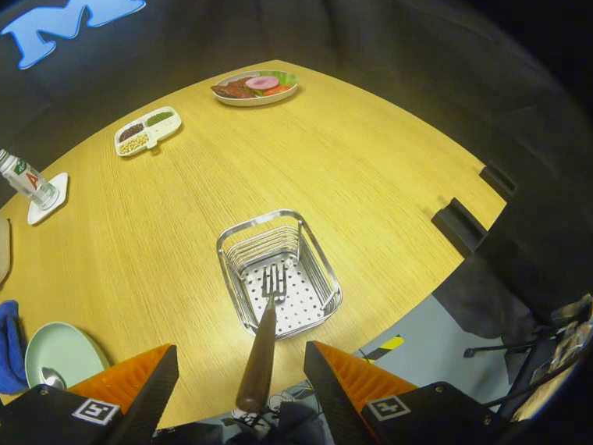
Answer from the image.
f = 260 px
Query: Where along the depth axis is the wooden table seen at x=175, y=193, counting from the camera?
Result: 14.3 in
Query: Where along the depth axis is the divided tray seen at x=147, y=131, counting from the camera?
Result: 18.6 in
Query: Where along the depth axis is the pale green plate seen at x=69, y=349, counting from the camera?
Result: 7.8 in
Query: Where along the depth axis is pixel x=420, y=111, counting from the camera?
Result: 20.7 in
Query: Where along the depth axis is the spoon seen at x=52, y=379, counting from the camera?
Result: 6.4 in
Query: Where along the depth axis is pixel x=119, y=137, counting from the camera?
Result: 19.0 in
